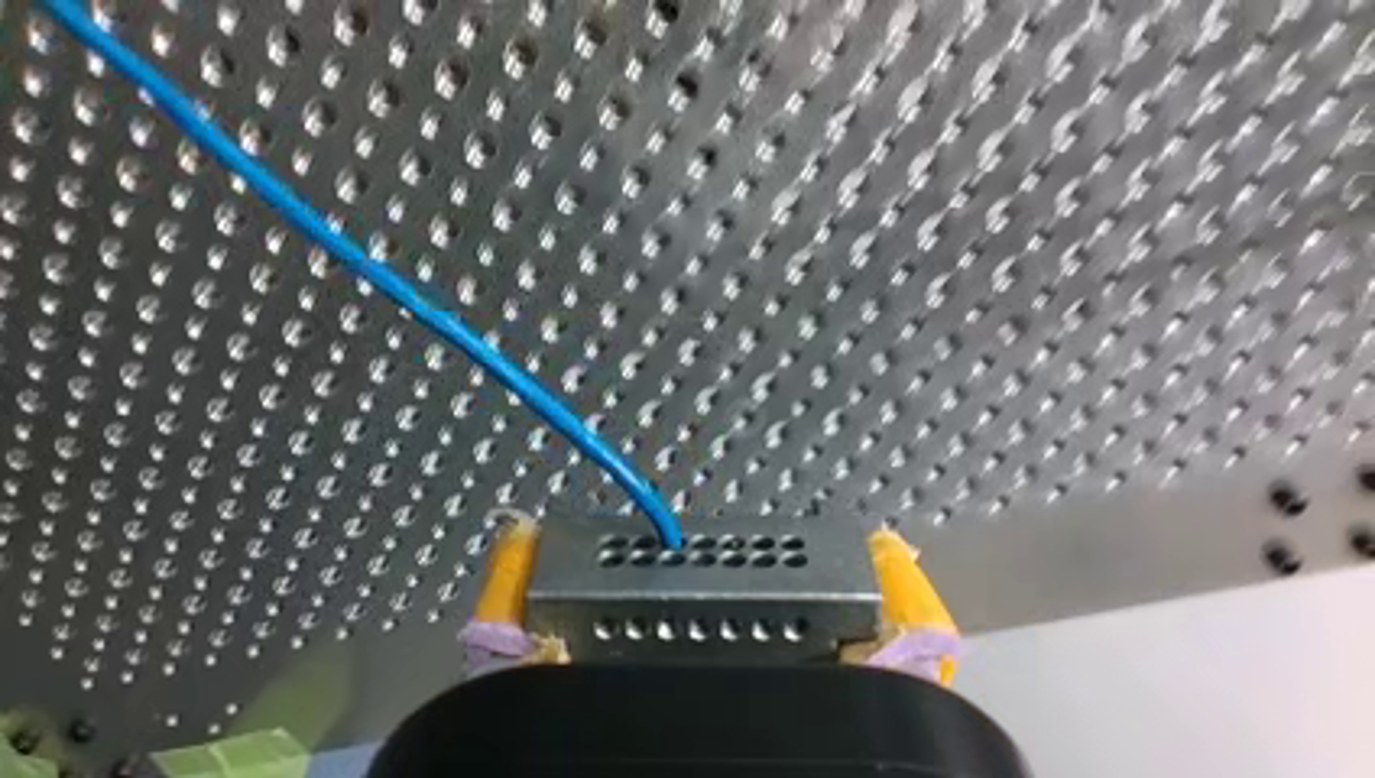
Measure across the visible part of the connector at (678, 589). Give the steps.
Real span ≈ 4.2 cm
Endpoints: (530, 589), (877, 589)
Apparent span = 877 - 530 = 347 px
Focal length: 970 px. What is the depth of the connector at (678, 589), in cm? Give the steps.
Distance = focal length × real span / apparent span = 970 × 4.2 / 347 = 11.7 cm
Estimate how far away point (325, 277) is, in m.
0.303
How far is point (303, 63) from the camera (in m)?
0.265
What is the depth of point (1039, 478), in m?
0.346
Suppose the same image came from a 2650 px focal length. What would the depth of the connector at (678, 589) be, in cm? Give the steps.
Distance = focal length × real span / apparent span = 2650 × 4.2 / 347 = 32.1 cm
